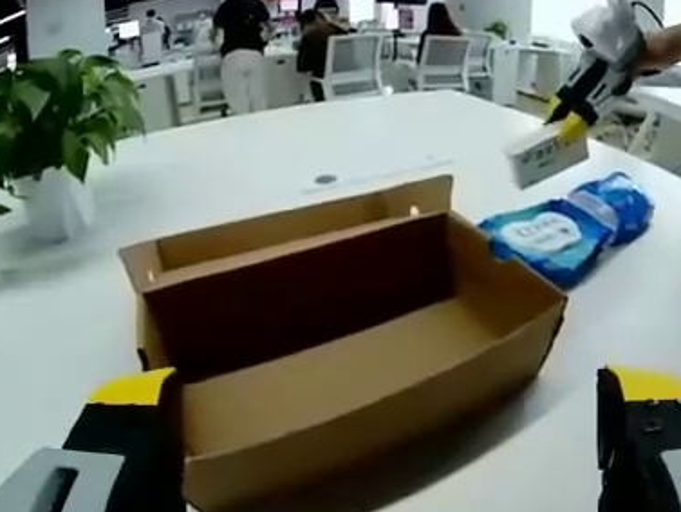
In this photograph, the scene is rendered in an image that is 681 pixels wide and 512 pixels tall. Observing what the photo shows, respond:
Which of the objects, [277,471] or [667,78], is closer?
[277,471]

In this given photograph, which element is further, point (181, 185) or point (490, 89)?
point (490, 89)

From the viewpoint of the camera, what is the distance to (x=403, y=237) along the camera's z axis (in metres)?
0.344

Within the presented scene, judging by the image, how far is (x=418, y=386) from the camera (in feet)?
0.659

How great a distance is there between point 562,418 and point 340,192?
18.00 inches

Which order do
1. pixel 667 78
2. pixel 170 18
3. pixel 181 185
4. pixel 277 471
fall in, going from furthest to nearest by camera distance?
pixel 170 18 > pixel 667 78 > pixel 181 185 > pixel 277 471

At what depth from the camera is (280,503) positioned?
22.3 centimetres

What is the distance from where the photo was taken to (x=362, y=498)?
224 mm

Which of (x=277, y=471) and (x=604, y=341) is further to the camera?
(x=604, y=341)

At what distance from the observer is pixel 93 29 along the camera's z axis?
3882 millimetres

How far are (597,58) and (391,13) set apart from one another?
3932mm

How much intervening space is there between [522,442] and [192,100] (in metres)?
3.390

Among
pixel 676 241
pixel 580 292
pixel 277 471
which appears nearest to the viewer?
pixel 277 471

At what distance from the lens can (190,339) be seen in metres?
0.305

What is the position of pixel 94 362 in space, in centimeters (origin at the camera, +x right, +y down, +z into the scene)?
(-25.6, 11.7, 32.5)

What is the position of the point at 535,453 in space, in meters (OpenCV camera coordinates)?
(0.137, 0.153, 0.230)

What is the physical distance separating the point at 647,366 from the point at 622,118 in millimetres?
4111

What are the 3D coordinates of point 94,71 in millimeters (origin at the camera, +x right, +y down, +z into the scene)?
(-427, -283, 487)

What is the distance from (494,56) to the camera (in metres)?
3.544

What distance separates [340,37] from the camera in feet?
7.799

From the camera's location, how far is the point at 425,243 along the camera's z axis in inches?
13.98

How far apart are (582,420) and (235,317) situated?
29.7 centimetres

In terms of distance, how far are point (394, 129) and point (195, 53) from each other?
2641mm
